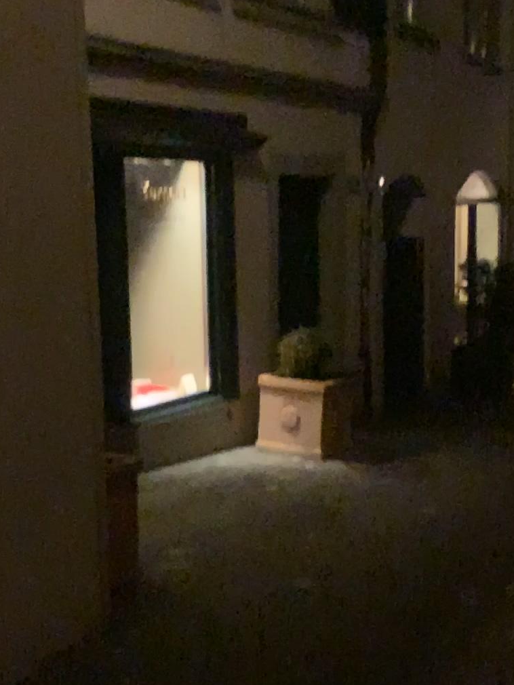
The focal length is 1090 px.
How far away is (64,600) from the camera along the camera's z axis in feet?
13.3

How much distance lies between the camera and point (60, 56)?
12.8ft

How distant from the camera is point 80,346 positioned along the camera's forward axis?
4.05 meters

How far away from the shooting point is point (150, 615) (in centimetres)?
464

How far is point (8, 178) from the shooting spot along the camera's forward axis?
11.8 feet
